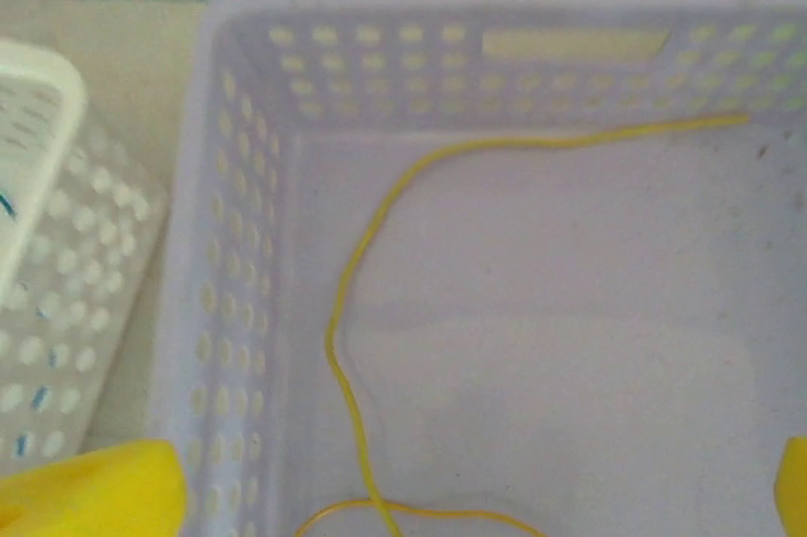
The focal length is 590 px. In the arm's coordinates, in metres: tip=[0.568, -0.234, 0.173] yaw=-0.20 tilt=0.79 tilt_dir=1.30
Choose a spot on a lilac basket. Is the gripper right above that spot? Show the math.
Lilac basket: pixel (575, 79)
Where the gripper would land: (452, 460)
Gap right in the picture ≈ 0.048 m
Gap up in the picture ≈ 0.144 m
Picture right, in the arm's axes = (cos(yaw), sin(yaw)) = (cos(-0.20), sin(-0.20)) = (0.980, -0.199)
Picture up, in the arm's axes = (-sin(yaw), cos(yaw)) = (0.199, 0.980)
Move = gap right × picture right + gap up × picture up = 0.048 × (0.980, -0.199) + 0.144 × (0.199, 0.980) = (0.076, 0.132) m
Goal = tip + move = (0.568, -0.234) + (0.076, 0.132) = (0.644, -0.102) m
Length of the move = √(0.076² + 0.132²) = 0.152 m
Lined up (within 0.02 m)? 0.152 ≥ 0.02, so no
